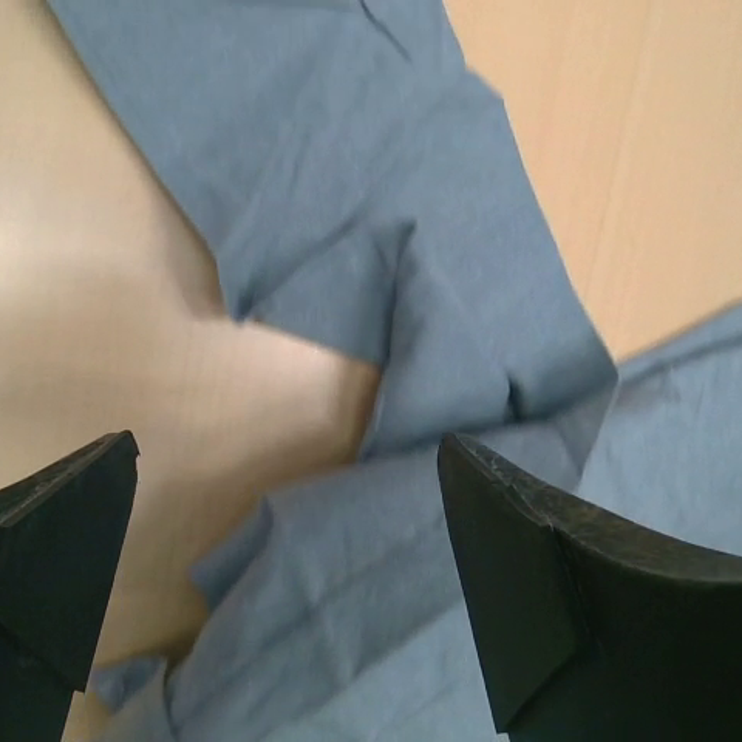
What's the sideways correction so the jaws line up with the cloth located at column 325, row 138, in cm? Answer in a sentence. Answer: The left/right displacement of the cloth located at column 325, row 138 relative to the tool tip is 1.2 centimeters to the right.
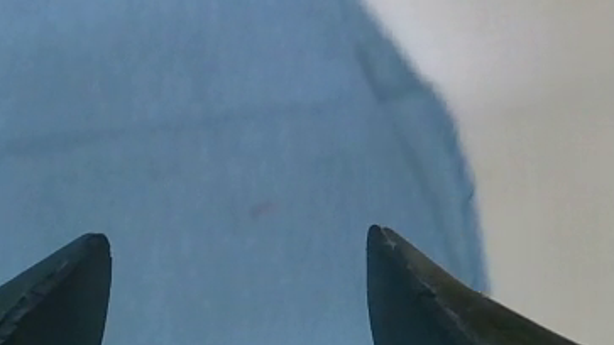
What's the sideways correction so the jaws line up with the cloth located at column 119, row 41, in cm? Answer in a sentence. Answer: The left/right displacement of the cloth located at column 119, row 41 relative to the tool tip is 4.6 centimeters to the left.
